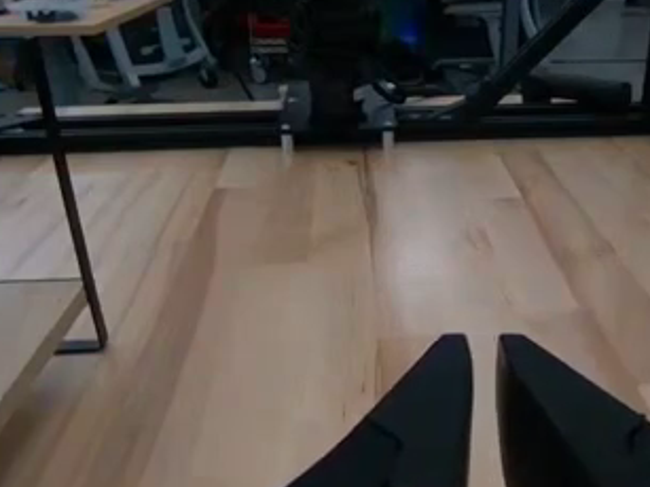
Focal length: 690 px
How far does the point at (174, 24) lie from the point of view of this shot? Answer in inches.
128.9in
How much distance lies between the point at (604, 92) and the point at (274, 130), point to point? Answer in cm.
38.4cm
